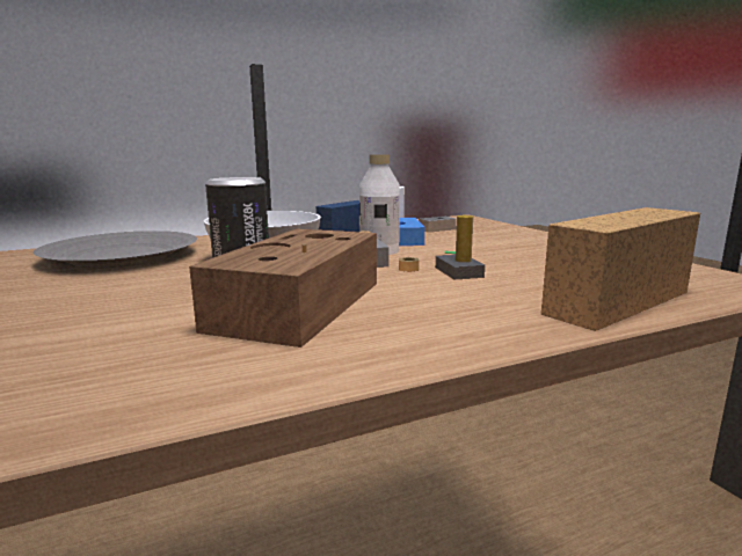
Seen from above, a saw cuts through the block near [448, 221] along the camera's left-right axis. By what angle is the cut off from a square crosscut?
63 degrees.

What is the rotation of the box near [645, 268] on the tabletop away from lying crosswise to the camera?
37 degrees.

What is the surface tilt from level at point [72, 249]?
21 degrees.

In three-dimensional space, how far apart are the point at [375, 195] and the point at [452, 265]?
17.7 cm.

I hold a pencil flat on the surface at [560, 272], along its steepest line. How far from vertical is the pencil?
0 degrees.

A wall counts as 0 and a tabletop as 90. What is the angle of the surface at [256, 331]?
0 degrees.

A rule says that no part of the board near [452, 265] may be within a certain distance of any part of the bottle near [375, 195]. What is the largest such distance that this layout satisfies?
9.8 cm.

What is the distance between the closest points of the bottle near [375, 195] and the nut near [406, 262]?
7.5 cm.

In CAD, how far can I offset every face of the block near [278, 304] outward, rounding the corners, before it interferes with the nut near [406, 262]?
6.8 cm.

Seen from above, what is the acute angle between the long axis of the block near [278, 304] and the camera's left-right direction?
71 degrees.

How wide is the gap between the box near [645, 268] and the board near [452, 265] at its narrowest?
12.3 cm.

